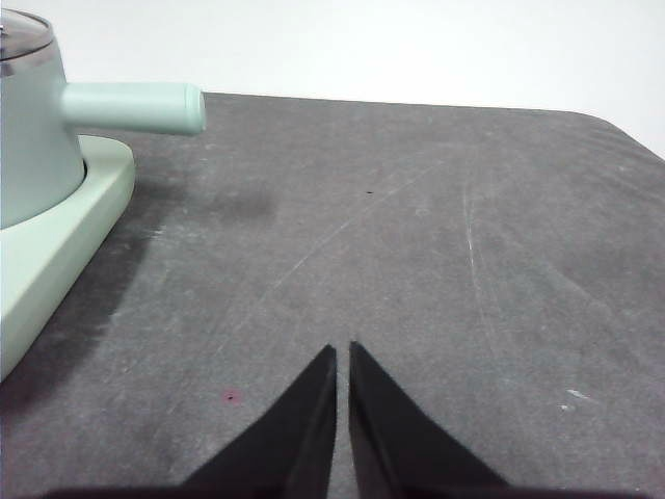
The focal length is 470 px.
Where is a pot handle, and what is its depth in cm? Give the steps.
Position in the image: (135, 107)
Edges: (133, 130), (135, 83)
Apparent size = sqrt((135 - 133)^2 + (130 - 83)^2) = 47 px
Real size ≈ 2.8 cm
Depth = focal length * real size / apparent size = 470 * 2.8 / 47 = 28.0 cm
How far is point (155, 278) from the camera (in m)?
0.32
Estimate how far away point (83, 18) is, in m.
0.62
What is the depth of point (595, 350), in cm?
29.6
